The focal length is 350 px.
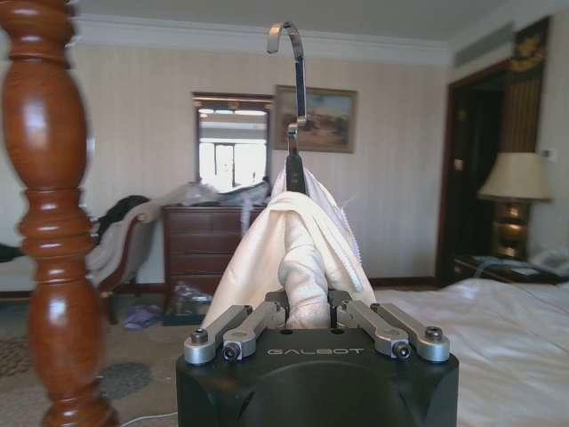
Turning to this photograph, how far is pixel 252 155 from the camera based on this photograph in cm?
339.3

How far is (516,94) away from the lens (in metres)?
2.68

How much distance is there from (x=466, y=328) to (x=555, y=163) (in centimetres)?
179.6

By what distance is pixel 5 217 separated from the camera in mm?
3184

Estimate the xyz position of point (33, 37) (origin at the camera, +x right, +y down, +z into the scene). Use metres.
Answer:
(-0.258, -0.183, 0.353)

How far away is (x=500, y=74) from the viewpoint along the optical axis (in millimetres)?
2909

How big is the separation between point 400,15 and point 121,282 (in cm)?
316.6

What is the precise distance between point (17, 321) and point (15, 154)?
3062 millimetres

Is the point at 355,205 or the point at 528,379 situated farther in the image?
the point at 355,205

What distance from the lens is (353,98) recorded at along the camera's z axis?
3.50 meters

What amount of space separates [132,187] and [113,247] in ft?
2.74

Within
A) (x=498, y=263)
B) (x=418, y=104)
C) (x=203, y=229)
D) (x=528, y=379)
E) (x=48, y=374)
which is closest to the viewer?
(x=48, y=374)

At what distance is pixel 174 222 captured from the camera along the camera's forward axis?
292.9cm

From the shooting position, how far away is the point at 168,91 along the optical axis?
3.26 m

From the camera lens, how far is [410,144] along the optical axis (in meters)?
3.64

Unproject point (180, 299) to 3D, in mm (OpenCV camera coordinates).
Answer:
(-885, 676, 2903)

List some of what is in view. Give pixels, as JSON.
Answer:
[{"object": "hanger", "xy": [293, 134]}]

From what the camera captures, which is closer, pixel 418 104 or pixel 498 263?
pixel 498 263
